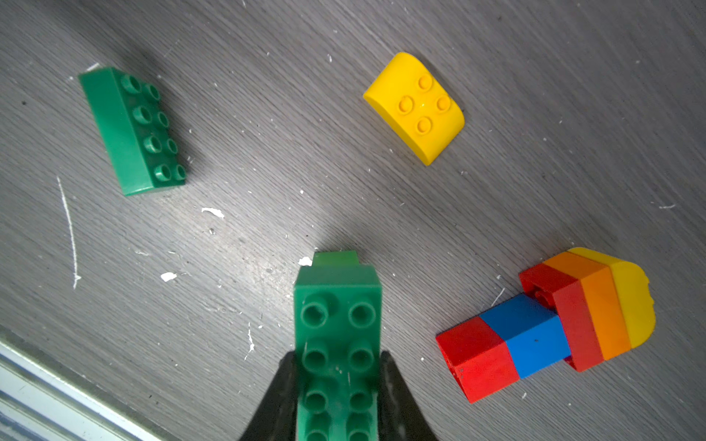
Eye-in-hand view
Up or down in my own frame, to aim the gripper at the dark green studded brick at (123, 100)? Up
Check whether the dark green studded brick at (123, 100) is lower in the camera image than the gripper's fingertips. No
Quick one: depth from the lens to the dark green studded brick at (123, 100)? 13.5 centimeters
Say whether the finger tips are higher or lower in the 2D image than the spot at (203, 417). Higher
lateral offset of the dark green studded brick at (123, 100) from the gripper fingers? Left: 12.1 centimeters
